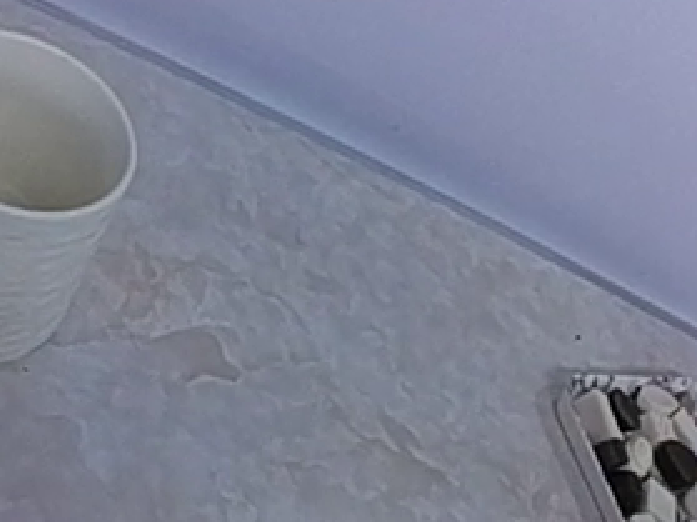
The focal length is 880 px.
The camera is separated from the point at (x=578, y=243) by 0.68 m.
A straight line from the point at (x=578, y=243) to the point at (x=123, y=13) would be 0.39 m long.
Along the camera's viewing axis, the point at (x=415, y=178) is 0.60 m out.
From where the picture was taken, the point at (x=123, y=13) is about 0.51 m away.
